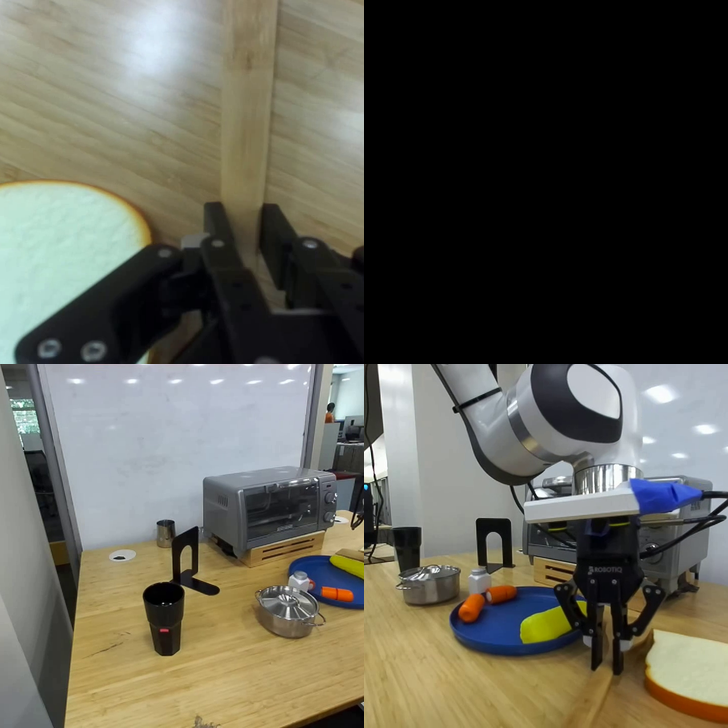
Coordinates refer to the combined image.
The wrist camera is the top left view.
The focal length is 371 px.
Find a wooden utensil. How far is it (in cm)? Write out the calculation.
Location: (247, 111)
Endpoints: (220, 134), (269, 136)
Size in pixels = √((269 - 220)² + (136 - 134)²) = 49 px
Physical size ≈ 2.1 cm
Depth = focal length · physical size / size in pixels = 371 · 2.1 / 49 = 15.9 cm
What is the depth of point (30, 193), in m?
0.186
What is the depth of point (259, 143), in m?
0.160
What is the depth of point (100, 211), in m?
0.184
